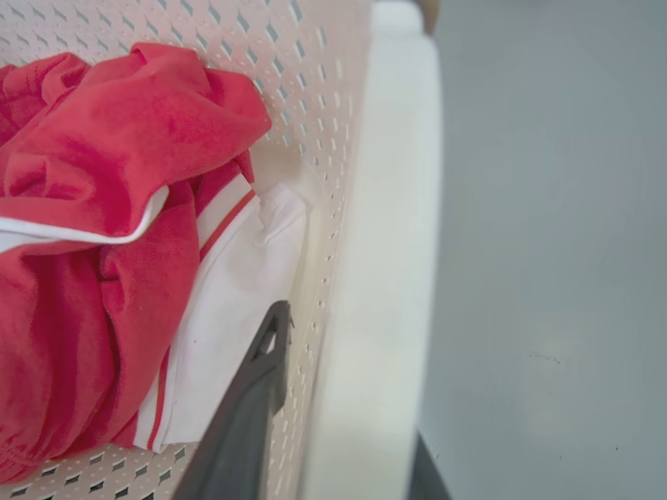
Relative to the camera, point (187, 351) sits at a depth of 16.1 cm.
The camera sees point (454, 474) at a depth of 19.7 cm.
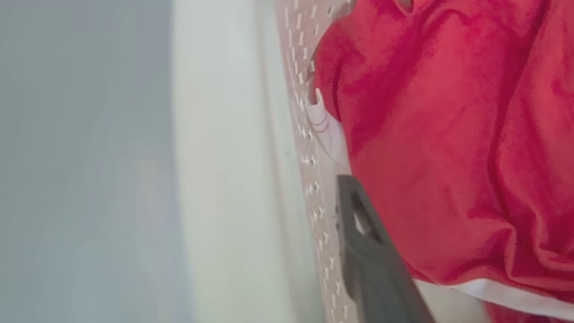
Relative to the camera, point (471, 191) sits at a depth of 16.9 cm.
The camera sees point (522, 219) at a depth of 16.4 cm.
